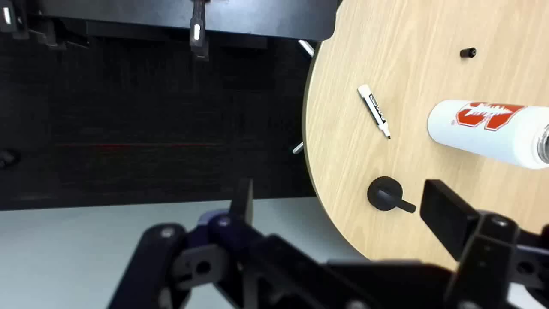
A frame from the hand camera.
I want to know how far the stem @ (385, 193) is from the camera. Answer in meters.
Approx. 0.596 m.
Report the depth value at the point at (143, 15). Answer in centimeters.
Approx. 40.0 cm.
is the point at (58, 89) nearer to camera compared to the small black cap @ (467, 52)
No.
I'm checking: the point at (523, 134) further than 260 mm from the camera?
Yes.
